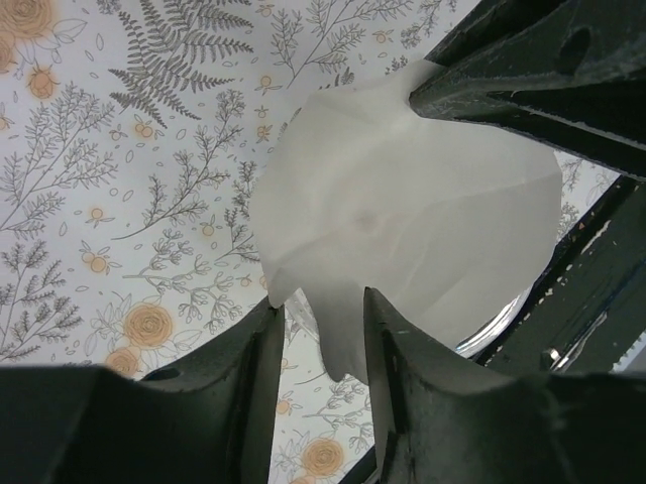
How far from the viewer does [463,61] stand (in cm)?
11.5

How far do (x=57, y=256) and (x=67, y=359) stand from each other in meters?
0.087

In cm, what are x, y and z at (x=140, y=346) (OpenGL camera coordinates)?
(-16.1, -8.9, -33.7)

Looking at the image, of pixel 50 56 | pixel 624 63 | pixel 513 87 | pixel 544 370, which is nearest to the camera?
pixel 544 370

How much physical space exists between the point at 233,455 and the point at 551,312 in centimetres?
40.4

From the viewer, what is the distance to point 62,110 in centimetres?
31.0

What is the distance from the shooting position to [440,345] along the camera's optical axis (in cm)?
9.0

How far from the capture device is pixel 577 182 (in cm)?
38.3

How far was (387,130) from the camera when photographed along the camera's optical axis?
0.141 m

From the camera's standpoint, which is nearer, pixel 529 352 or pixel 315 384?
pixel 315 384

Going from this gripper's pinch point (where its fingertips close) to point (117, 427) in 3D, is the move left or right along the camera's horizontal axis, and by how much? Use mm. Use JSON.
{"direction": "left", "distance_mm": 16}

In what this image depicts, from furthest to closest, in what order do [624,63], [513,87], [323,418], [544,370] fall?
1. [323,418]
2. [513,87]
3. [624,63]
4. [544,370]

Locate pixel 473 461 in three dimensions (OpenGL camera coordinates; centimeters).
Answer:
(1.6, -2.3, -4.2)

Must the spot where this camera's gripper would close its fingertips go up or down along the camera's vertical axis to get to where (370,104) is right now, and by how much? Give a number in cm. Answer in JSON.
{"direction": "up", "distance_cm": 7.1}

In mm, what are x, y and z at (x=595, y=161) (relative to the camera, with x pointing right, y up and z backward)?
(80, 25, -118)

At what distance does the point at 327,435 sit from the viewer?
370 mm

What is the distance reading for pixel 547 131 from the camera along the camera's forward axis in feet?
0.405

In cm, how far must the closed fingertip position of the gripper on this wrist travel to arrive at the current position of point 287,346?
22.3

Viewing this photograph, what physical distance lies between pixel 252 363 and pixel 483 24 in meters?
0.105

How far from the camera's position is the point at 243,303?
1.137ft

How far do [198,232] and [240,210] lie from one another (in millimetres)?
40

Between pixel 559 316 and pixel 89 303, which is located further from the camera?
pixel 559 316

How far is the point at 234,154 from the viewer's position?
13.11 inches

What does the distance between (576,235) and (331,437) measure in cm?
31.0

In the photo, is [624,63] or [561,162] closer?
[624,63]

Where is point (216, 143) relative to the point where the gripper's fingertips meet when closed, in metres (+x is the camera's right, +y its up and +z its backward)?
(-0.092, 0.103, -0.181)
